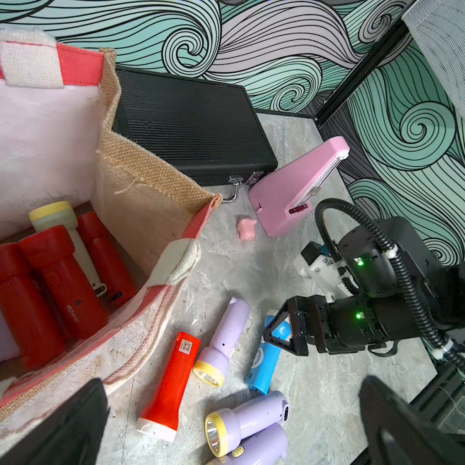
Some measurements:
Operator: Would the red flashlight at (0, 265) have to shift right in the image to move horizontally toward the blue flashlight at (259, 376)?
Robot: Yes
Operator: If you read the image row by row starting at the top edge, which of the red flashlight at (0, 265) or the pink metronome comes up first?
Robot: The pink metronome
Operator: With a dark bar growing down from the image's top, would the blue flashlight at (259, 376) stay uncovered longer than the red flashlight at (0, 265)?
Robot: Yes
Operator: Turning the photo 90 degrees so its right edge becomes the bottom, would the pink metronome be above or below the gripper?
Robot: Below
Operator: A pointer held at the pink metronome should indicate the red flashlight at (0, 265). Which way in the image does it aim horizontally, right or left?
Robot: Left
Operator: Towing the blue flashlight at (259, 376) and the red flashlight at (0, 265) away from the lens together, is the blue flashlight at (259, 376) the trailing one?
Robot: No
